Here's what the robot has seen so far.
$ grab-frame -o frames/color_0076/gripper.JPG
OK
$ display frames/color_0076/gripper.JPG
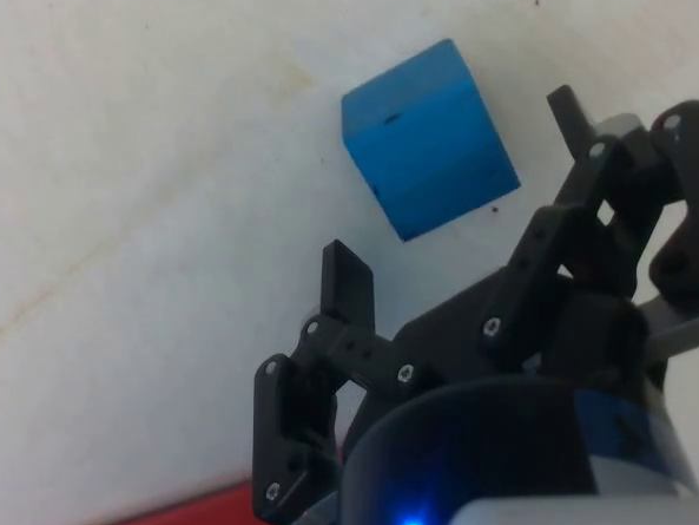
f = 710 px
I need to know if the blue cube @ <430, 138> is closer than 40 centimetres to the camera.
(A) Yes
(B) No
A
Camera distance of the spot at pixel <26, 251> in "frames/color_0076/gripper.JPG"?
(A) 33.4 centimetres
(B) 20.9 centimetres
A
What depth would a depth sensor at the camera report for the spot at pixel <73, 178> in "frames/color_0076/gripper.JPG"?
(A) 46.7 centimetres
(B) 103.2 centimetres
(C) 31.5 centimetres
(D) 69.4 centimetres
C
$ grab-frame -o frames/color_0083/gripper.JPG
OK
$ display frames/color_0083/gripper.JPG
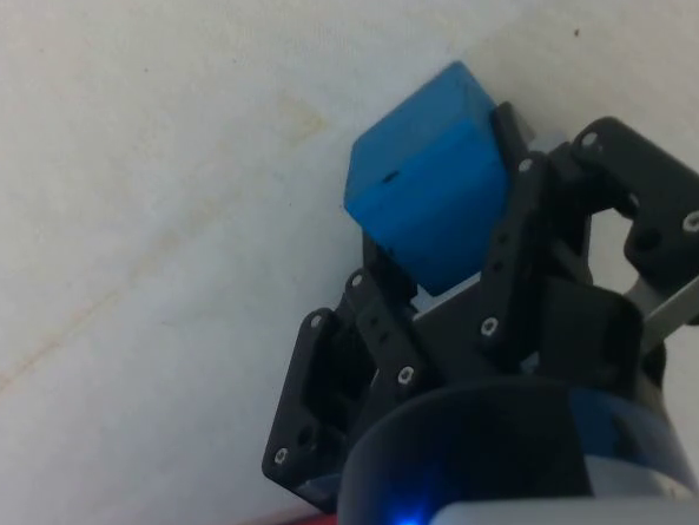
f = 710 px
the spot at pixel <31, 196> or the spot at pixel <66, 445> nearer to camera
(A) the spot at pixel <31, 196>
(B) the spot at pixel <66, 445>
A
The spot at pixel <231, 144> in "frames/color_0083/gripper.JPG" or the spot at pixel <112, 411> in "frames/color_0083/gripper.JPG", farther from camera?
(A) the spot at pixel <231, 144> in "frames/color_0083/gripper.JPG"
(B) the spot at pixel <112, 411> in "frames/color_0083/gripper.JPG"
B
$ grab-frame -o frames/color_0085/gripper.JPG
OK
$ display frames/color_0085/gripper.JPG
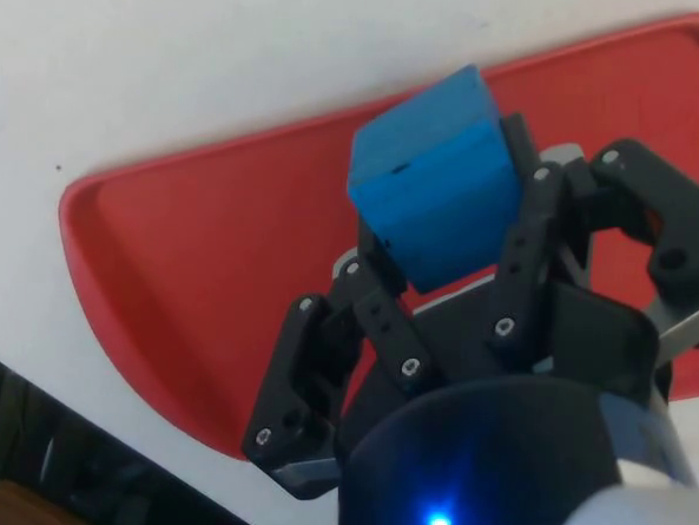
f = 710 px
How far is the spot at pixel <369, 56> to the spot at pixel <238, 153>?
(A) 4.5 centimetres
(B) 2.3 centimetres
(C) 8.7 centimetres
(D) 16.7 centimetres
C
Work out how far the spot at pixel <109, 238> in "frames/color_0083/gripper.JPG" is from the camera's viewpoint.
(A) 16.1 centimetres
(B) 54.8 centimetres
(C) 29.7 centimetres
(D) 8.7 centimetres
C
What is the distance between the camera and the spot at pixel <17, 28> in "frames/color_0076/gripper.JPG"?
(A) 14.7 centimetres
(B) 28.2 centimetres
B
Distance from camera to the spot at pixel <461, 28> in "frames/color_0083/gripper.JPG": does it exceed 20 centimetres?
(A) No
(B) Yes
B
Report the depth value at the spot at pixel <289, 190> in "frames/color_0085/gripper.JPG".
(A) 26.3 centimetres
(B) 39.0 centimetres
B
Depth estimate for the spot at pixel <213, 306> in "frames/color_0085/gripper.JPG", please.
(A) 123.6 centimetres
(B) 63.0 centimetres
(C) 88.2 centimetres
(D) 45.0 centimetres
D
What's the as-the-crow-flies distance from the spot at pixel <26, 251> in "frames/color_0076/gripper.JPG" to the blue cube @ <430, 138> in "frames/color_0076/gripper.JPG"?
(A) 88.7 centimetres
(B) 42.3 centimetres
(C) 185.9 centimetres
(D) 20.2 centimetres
D
